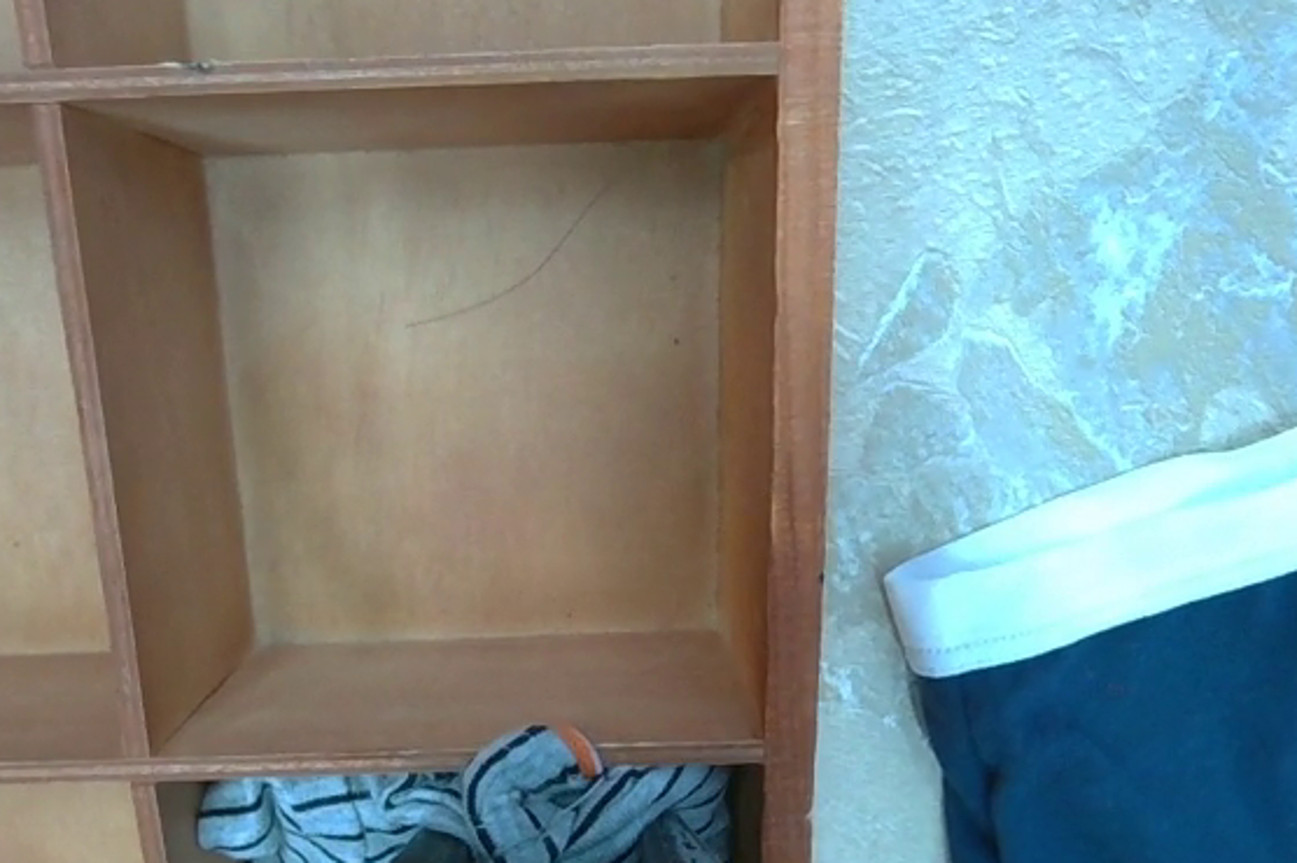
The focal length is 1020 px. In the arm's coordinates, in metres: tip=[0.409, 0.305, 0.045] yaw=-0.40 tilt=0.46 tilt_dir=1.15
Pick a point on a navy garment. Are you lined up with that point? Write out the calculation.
Navy garment: pixel (1246, 768)
Where the gripper would land: (559, 815)
Error right in the image: about 0.125 m
Error up in the image: about -0.010 m (as if seen from straight overhead; perspective puts the point's pixel above the landing spot)
Image right, in the arm's axes = (cos(yaw), sin(yaw)) = (cos(-0.40), sin(-0.40)) = (0.921, -0.389)
Image up, in the arm's axes = (-sin(yaw), cos(yaw)) = (0.389, 0.921)
Move = error right * image right + error up * image up = 0.125 * (0.921, -0.389) + (-0.010) * (0.389, 0.921) = (0.111, -0.058) m
Goal = tip + move = (0.409, 0.305) + (0.111, -0.058) = (0.520, 0.247) m
Distance to move = sqrt(0.111^2 + (-0.058)^2) = 0.125 m
Lined up (within 0.02 m)? 0.125 >= 0.02, so no
